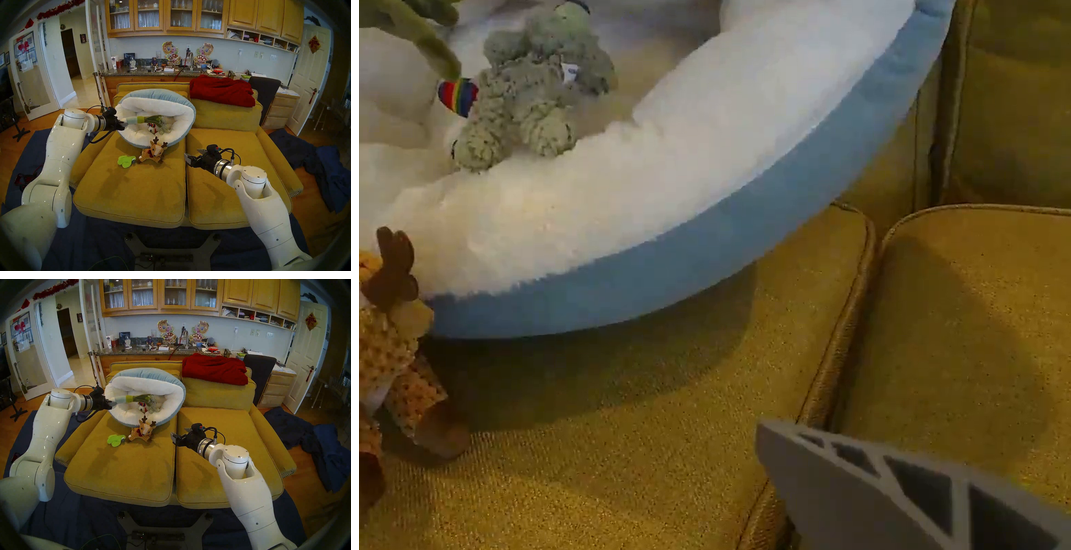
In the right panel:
[request] Which is the closer of the two, point (662, 145) or the grey-beige plush near (537, 94)? Return JSON.
[reply] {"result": "point (662, 145)"}
[request] What's the straight distance from point (948, 168) over to the grey-beige plush near (537, 94) in centimeters? Round it. Return JSON.
[reply] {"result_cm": 38}
[request] Find the distance between point (797, 24) and the camera. (in centimeters) Round it. Return JSON.
[reply] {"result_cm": 31}
[request] What margin of depth does point (410, 117) have over point (862, 485) in centimeters? Round it. Return JSON.
[reply] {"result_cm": 45}
[request] Compare the depth of point (797, 222) and point (948, 168); which is closer to the camera? Return JSON.
[reply] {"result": "point (797, 222)"}
[request] Depth to point (666, 481), please. (in centimeters) Round it. Return JSON.
[reply] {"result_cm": 32}
